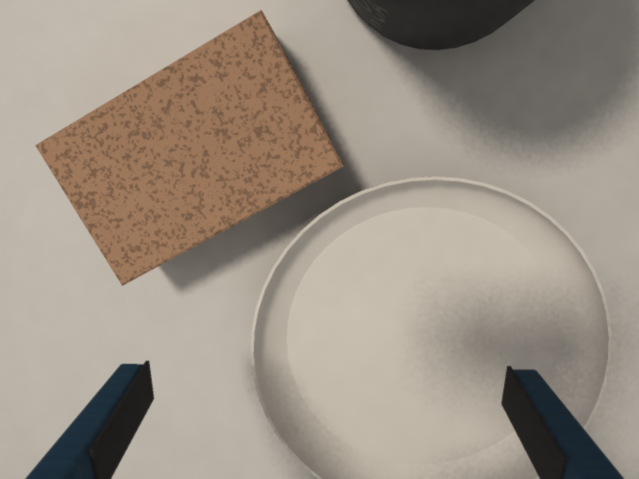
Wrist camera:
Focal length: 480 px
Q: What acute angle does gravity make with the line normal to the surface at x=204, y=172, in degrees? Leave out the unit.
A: 0
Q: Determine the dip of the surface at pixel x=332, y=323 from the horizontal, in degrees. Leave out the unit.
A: 0
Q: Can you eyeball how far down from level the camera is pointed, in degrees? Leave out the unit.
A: 79
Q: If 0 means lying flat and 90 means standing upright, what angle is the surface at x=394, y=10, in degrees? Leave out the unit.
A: 90
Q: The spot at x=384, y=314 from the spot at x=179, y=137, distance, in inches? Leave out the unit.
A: 4
